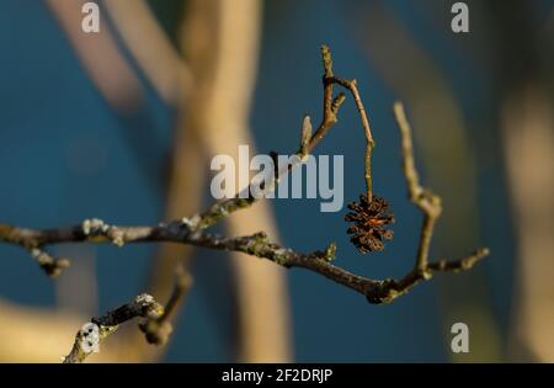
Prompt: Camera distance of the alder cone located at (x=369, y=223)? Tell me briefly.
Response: The camera is 39.6 cm from the alder cone located at (x=369, y=223).

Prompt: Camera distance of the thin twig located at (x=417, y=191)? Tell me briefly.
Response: The camera is 30.5 cm from the thin twig located at (x=417, y=191).

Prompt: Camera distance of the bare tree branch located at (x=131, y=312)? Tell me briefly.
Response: The camera is 36.0 cm from the bare tree branch located at (x=131, y=312).

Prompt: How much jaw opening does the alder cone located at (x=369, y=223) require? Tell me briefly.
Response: About 1.4 cm across.

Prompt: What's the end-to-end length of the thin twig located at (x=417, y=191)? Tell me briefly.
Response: around 3.7 cm

